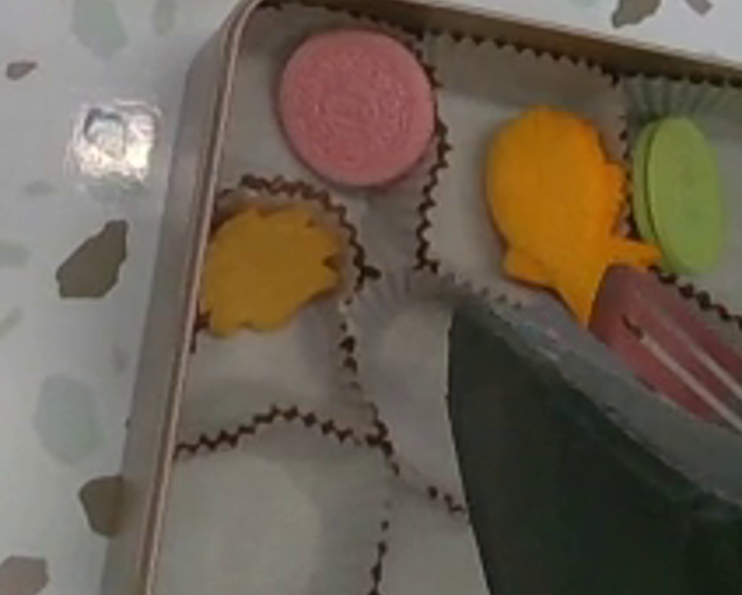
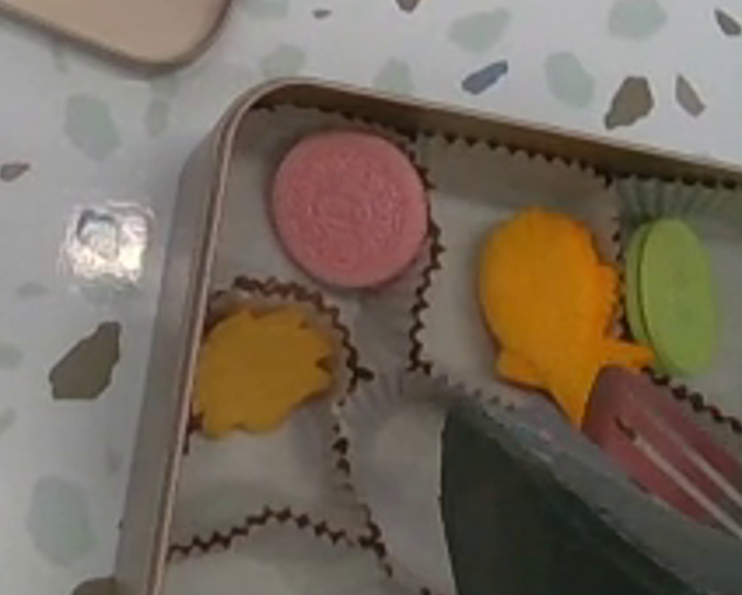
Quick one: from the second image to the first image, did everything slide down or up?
up
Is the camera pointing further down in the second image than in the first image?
no
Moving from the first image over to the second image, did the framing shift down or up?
up
